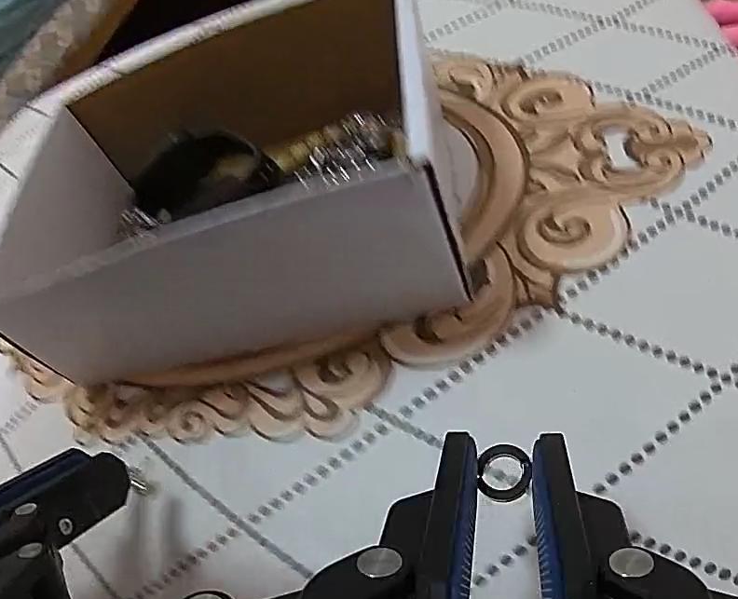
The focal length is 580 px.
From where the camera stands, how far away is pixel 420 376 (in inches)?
7.42

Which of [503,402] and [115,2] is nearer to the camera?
[503,402]

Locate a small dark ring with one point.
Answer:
(505, 473)

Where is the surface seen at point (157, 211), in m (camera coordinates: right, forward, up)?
(-0.103, 0.263, 0.042)

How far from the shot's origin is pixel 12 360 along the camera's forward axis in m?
0.270

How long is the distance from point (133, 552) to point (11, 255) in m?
0.125

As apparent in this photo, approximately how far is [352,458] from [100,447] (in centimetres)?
11.7

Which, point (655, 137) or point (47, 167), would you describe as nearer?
point (655, 137)

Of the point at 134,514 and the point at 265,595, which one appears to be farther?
the point at 134,514

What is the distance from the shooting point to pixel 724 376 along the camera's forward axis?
15.3cm

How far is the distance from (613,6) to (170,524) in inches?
12.82

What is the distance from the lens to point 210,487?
193 mm

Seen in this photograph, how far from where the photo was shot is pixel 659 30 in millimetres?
245

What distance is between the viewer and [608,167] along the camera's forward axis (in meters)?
0.209

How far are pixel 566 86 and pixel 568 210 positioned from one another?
0.249 feet

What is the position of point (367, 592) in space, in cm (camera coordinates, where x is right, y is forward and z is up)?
(-0.2, 6.9, -3.8)

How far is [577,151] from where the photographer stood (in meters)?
0.217

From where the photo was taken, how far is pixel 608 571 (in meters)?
0.065
